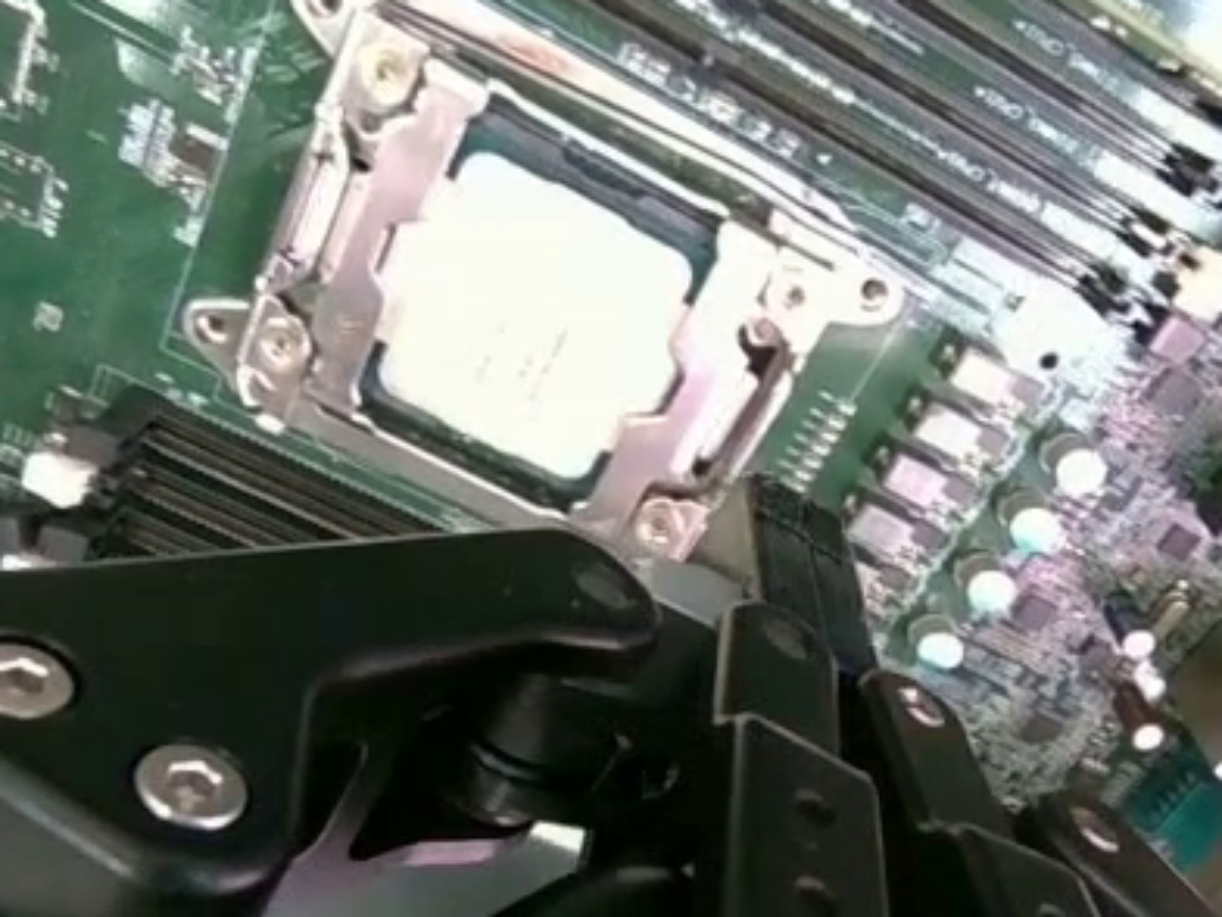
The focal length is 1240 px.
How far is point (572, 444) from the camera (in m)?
0.202
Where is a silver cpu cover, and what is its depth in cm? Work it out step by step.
Location: (547, 347)
Endpoints: (424, 486), (627, 79)
Span in pixels = √((627 - 424)² + (486 - 79)²) = 455 px
True span ≈ 7.3 cm
Depth = focal length · true span / span in pixels = 1240 · 7.3 / 455 = 19.9 cm
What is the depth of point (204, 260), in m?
0.196
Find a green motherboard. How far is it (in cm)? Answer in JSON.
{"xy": [1120, 129], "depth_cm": 18.0}
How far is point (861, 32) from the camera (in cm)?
17.5
